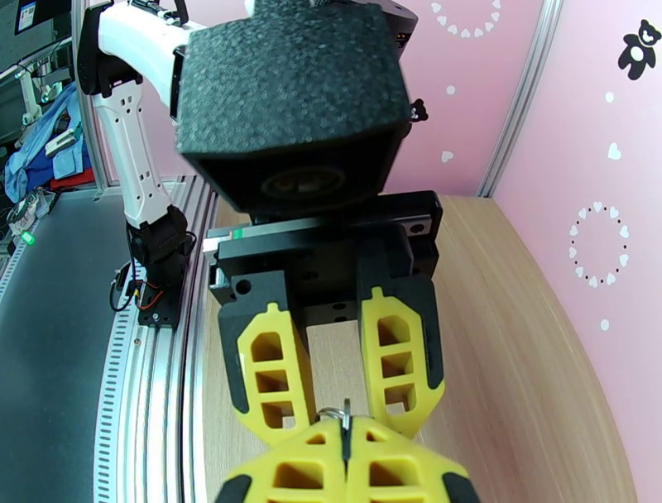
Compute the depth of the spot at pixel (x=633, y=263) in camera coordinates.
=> It's about 18.1 in away.
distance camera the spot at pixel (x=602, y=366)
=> About 20.3 in.
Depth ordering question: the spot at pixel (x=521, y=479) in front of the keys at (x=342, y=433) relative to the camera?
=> Nope.
